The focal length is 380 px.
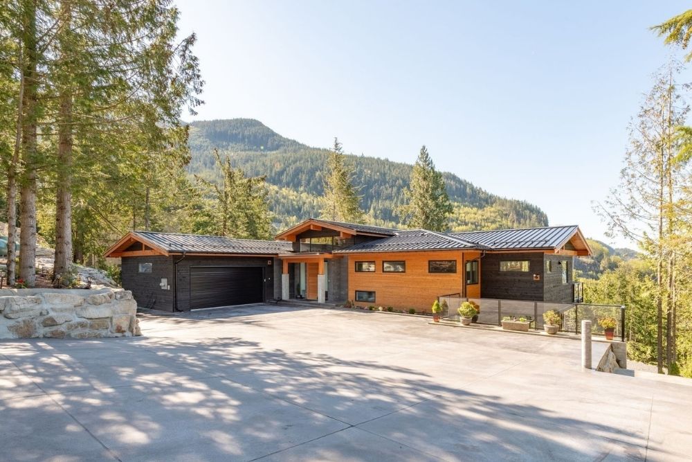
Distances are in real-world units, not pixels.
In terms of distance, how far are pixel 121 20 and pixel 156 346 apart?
8339 mm

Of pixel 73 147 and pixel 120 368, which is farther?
pixel 73 147

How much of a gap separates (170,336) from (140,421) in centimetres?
727

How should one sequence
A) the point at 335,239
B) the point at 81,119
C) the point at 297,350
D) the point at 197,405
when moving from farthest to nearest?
the point at 335,239 → the point at 81,119 → the point at 297,350 → the point at 197,405

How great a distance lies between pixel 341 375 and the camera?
6617 mm

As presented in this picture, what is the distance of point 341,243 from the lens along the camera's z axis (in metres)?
21.9

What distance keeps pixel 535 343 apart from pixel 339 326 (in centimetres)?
617

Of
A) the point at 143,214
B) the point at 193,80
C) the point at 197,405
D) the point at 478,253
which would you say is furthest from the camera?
the point at 143,214

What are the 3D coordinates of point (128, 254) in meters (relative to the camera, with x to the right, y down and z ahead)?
(-11.64, 1.26, 20.42)

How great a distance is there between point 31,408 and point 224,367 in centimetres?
299

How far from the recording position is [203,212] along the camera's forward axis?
35.3 m

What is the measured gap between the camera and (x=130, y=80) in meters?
11.0

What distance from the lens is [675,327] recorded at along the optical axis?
18.4 meters

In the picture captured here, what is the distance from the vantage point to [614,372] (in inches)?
389

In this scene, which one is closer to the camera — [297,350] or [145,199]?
[297,350]

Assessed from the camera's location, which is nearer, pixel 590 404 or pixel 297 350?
pixel 590 404

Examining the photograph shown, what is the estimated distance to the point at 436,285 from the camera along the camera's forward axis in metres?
17.0

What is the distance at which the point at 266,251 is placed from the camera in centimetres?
2170

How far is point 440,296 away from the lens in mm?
15367

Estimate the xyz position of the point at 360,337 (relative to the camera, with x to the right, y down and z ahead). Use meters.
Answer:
(0.42, 3.13, 11.21)

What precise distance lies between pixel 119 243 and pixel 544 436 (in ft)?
70.0

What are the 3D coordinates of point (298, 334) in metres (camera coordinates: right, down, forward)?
(-1.41, 3.09, 11.36)

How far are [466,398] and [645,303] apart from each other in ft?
134
